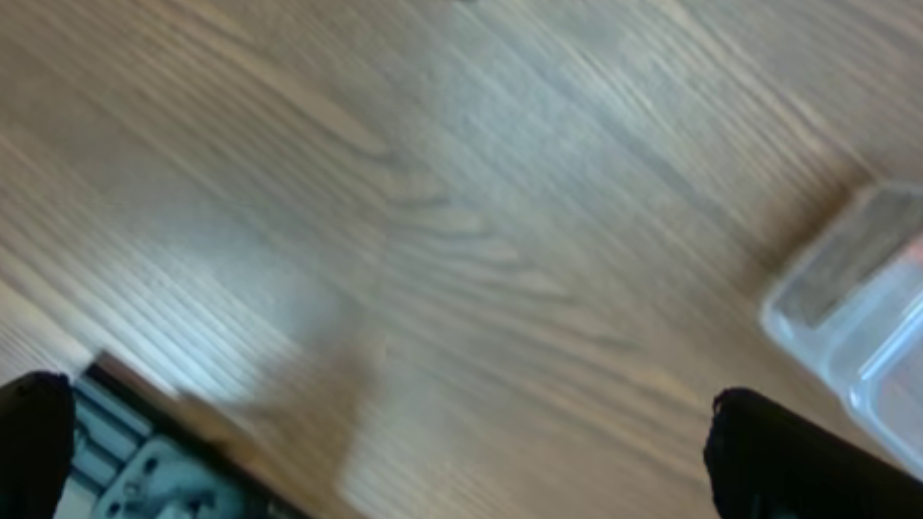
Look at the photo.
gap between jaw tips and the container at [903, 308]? 295mm
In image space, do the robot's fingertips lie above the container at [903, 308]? no
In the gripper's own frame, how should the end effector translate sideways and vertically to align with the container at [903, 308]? right: 224mm and down: 105mm
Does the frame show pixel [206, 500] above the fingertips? no
